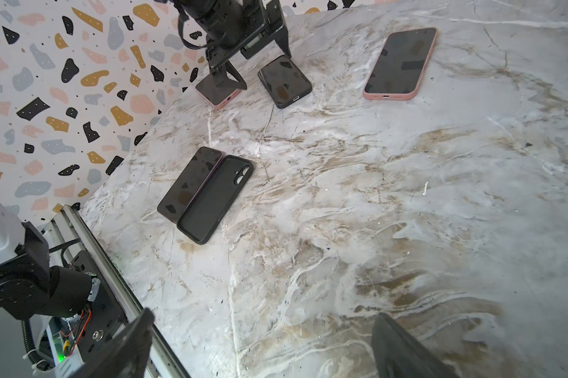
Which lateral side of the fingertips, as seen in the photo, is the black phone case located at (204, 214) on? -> left
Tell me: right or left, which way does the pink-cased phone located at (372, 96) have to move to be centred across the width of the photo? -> left
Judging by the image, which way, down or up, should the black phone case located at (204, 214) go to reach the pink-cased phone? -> up
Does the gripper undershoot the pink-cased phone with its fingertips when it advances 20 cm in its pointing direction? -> yes
